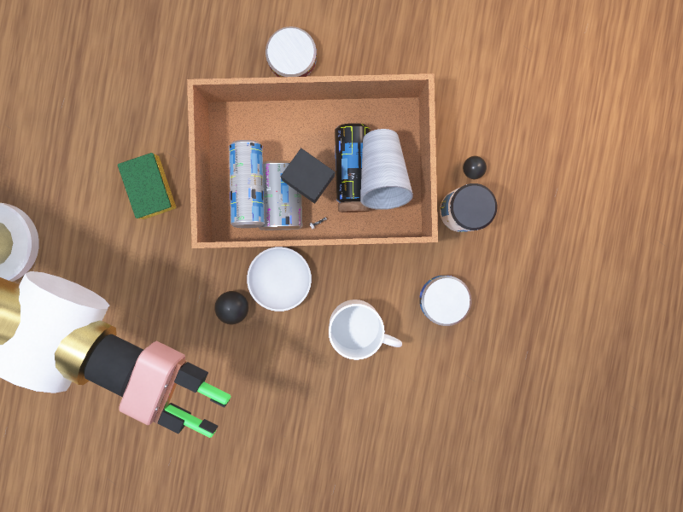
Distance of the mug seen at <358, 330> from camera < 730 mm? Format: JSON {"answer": false}
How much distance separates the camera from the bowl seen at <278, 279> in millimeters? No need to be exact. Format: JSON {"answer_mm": 1102}
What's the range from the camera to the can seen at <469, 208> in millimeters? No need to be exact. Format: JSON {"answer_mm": 997}
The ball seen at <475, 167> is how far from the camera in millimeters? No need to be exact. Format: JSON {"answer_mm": 1067}
